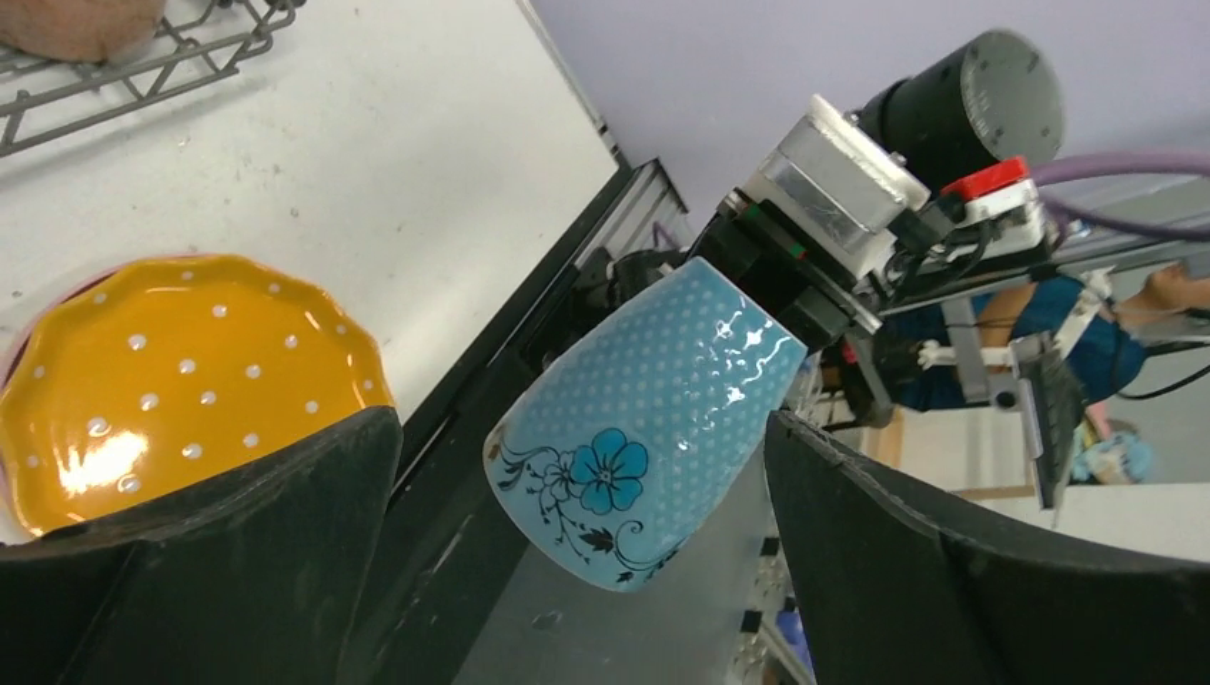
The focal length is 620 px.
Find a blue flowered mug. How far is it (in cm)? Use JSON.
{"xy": [624, 441], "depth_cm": 19.2}
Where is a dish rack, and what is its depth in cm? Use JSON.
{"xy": [60, 96], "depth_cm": 36.5}
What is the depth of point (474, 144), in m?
0.618
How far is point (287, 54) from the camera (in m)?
0.485
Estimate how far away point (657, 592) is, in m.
0.705
